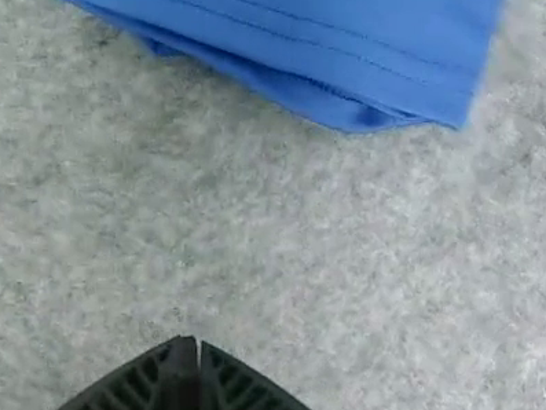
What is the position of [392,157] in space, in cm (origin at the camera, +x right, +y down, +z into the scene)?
(4.5, -1.8, 24.2)

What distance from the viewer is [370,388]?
24.1 centimetres

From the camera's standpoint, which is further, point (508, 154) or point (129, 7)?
point (508, 154)

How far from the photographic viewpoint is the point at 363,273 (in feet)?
0.79

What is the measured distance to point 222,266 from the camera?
234 mm

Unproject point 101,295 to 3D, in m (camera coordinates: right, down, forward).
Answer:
(-0.065, 0.034, 0.228)

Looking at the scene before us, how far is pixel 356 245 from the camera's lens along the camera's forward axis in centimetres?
24.1

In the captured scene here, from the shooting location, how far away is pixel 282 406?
0.11 m

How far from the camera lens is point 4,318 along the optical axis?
0.736 ft

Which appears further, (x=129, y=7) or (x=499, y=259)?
(x=499, y=259)

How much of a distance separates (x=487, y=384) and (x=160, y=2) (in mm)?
188

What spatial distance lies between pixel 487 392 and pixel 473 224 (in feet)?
0.22

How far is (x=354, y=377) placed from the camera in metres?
0.24

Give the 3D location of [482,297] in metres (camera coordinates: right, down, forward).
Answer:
(0.082, 0.037, 0.246)

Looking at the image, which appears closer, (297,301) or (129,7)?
(129,7)

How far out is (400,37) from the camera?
0.703 feet

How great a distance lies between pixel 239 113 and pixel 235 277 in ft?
0.20

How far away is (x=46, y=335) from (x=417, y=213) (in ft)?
0.49

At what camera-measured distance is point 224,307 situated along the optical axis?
0.23 metres

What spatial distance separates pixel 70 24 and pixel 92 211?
0.07 m

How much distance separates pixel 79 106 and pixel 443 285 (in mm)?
154
